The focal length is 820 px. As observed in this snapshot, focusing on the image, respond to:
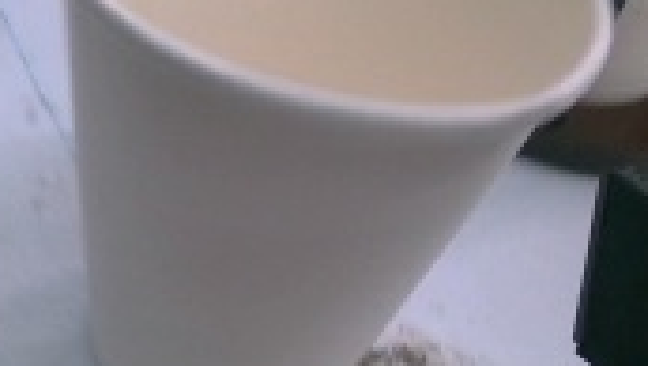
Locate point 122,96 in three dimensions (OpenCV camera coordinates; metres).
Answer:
(-0.026, -0.011, 0.102)

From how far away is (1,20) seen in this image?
9.23 inches

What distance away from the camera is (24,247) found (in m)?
0.18

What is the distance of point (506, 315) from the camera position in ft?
0.66

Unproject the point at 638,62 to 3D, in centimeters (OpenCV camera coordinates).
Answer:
(8.6, -3.3, 24.3)

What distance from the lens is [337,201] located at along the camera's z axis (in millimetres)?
105

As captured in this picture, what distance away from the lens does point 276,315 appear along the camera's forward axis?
124 millimetres

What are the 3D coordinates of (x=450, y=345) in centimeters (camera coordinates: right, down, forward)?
(2.8, 3.7, 19.0)

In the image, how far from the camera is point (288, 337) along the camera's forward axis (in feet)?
0.42

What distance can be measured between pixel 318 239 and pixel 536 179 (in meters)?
0.15

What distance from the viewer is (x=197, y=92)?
0.09m

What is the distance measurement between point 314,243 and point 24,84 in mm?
137

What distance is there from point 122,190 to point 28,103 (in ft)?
0.36

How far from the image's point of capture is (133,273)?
12.6 centimetres

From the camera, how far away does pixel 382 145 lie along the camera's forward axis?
9.8cm

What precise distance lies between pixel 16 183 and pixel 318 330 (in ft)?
0.32

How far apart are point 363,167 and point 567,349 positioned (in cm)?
11.8
